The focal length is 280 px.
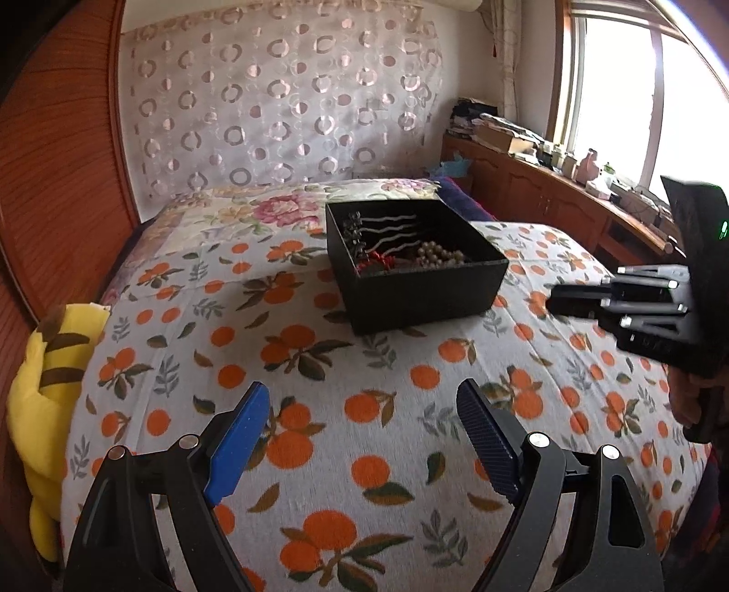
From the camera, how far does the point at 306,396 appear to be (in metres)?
0.17

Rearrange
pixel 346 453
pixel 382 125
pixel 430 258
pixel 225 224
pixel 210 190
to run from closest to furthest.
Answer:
1. pixel 346 453
2. pixel 430 258
3. pixel 225 224
4. pixel 210 190
5. pixel 382 125

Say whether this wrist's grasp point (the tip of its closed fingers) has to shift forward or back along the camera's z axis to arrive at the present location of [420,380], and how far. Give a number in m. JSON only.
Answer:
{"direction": "forward", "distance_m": 0.054}

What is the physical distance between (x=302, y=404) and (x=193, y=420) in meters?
0.08

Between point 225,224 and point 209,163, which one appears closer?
point 225,224

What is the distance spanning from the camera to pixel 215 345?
0.20 metres

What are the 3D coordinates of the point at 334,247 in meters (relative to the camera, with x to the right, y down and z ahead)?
(-0.027, -0.056, 0.245)

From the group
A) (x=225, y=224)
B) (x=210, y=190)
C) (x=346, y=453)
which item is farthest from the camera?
(x=210, y=190)

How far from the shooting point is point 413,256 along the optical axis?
0.914 feet

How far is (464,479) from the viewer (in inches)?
5.23

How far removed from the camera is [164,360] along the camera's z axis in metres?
0.18

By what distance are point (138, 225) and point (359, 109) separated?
5.295 feet

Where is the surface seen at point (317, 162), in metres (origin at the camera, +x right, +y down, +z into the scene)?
(-0.344, -1.087, 1.843)

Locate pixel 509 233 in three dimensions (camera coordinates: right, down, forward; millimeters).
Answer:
(218, -115, 369)

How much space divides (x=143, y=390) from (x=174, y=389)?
30mm

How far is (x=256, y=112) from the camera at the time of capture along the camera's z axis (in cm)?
145.0

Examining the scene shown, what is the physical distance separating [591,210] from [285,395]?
147.4 cm

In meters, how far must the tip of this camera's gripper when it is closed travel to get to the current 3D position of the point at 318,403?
0.05

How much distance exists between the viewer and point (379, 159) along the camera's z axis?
192.0 cm

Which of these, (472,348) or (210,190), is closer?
(472,348)

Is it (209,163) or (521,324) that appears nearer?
(521,324)

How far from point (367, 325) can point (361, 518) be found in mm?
132

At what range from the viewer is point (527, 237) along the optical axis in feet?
1.20

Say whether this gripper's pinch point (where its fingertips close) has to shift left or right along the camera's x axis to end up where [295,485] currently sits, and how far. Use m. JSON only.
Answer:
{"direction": "left", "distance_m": 0.037}

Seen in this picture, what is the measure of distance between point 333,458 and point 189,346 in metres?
0.14

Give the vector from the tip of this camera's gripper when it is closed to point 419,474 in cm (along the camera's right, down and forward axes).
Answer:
(3.1, 5.8, 0.6)

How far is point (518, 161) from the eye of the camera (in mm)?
1309
